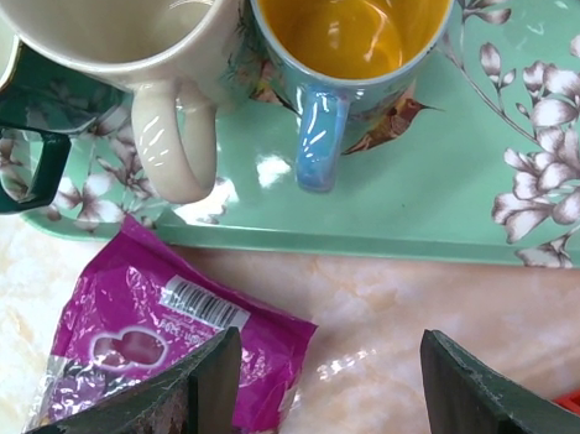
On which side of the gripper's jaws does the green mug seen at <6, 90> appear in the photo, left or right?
Left
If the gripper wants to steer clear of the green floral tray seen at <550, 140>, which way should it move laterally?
Left
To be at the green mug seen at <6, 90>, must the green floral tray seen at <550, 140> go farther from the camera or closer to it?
Closer
